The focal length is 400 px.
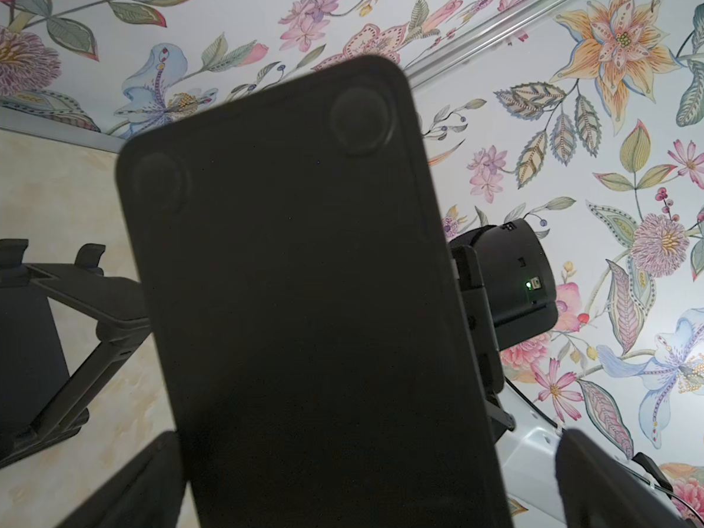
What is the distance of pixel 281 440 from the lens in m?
0.087

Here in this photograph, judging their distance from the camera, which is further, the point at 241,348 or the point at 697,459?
the point at 697,459

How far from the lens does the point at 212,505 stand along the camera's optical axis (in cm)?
9.2

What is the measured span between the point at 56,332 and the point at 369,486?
31.4cm

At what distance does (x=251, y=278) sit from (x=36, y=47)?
37.7cm

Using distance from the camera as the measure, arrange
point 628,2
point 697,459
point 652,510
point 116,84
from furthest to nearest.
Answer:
point 697,459, point 628,2, point 116,84, point 652,510

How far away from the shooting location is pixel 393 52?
614 mm

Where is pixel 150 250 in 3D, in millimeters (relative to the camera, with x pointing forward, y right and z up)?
(85, -42, 3)

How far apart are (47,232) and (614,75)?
32.65 inches

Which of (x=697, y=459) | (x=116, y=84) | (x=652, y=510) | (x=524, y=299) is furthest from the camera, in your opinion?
(x=697, y=459)

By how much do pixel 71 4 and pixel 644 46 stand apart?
81.6 cm

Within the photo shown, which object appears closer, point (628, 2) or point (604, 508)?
point (604, 508)

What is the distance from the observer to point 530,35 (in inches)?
26.52

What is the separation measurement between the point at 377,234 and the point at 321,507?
5.5 cm

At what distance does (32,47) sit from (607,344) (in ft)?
2.826

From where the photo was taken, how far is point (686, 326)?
2.186 feet

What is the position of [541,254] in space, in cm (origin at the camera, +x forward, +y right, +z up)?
(22.3, 11.0, 0.6)

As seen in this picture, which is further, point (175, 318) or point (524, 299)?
point (524, 299)

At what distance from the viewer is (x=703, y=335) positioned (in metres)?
0.662

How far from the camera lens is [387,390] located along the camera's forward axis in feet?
0.270

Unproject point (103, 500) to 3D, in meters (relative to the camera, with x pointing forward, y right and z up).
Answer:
(0.079, -0.045, -0.040)

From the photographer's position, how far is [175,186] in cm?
8.2

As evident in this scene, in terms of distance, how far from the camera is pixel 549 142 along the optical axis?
0.684 meters
